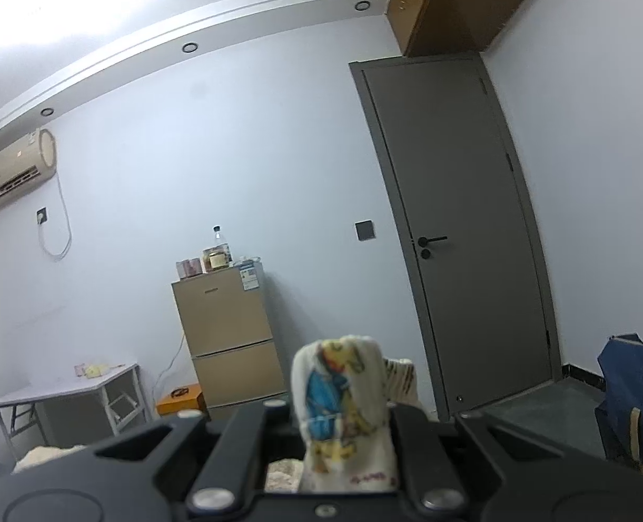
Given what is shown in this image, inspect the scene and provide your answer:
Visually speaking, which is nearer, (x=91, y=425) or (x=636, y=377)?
(x=636, y=377)

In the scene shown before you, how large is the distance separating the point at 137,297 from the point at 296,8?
2004mm

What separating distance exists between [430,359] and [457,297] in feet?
1.297

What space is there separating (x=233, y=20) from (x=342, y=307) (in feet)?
6.090

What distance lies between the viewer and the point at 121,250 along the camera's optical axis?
7.156ft

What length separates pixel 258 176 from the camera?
2203 mm

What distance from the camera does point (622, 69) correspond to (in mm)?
1131

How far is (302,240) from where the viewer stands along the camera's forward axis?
7.161ft

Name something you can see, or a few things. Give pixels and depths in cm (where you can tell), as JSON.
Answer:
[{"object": "air conditioner", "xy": [9, 172], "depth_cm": 209.4}, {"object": "grey door", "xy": [462, 235], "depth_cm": 218.9}, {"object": "garment", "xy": [341, 409]}, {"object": "small beige fridge", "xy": [230, 340], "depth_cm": 167.1}, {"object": "white folding table", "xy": [67, 393], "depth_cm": 166.5}]

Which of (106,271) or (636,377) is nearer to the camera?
(636,377)

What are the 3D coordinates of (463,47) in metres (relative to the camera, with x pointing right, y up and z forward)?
(0.899, 1.408, 2.159)

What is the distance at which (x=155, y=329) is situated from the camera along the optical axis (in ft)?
7.029

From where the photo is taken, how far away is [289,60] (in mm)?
2248

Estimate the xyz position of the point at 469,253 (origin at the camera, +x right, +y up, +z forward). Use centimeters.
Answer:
(86.3, 5.2, 218.2)

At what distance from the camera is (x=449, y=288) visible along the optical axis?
2169 mm

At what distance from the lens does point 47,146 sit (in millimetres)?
2159

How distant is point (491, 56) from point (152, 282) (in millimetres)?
2561
